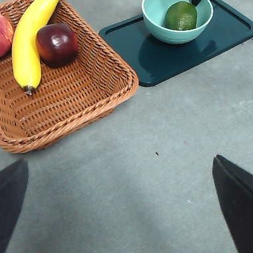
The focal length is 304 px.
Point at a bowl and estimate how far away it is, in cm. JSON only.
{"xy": [157, 5], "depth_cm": 55.5}
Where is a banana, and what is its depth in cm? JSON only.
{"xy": [30, 31], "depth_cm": 48.9}
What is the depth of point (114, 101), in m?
0.389
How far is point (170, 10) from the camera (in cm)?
53.5
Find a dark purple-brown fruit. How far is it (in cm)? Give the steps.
Location: (57, 43)
Edges: (52, 24), (61, 66)
Span in pixels = √((61 - 52)² + (66 - 24)²) = 43 px
True span ≈ 6.6 cm
Distance from the camera = focal length × true span / span in pixels = 304 × 6.6 / 43 = 46.7 cm
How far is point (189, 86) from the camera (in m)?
0.484
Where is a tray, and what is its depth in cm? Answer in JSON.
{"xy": [170, 59], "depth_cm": 52.1}
